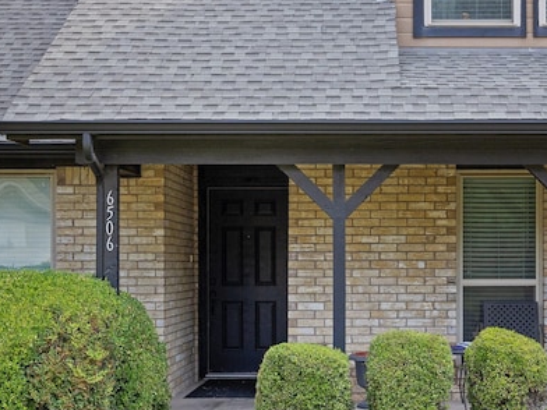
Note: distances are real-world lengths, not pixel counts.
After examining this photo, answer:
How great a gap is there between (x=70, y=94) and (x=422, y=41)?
3253 mm

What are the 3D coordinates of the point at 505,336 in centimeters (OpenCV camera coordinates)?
(165, 94, 656)

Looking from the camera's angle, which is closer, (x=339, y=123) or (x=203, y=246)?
(x=339, y=123)

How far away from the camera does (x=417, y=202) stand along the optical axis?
8770 mm

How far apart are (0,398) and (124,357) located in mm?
1046

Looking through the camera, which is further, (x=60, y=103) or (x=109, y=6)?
(x=109, y=6)

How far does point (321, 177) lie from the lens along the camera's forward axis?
29.3ft

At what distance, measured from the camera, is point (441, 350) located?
648 centimetres

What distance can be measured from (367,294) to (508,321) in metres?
1.35

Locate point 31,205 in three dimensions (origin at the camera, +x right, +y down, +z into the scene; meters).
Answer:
(-2.36, 0.01, 9.31)

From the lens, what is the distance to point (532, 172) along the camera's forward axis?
7358mm

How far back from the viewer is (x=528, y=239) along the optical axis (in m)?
8.88

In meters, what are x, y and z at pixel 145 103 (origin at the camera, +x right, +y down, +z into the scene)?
(-1.02, -0.81, 7.59)

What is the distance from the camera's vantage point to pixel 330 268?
347 inches

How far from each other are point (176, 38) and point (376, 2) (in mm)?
1969

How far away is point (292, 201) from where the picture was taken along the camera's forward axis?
8.92 meters

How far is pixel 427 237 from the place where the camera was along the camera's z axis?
28.7 feet

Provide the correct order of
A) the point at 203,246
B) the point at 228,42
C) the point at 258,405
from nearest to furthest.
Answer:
the point at 258,405, the point at 228,42, the point at 203,246

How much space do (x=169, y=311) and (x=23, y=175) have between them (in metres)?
1.97

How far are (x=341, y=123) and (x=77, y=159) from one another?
211 cm

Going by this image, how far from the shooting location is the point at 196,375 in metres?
10.2

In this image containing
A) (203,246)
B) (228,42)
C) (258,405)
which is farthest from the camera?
(203,246)
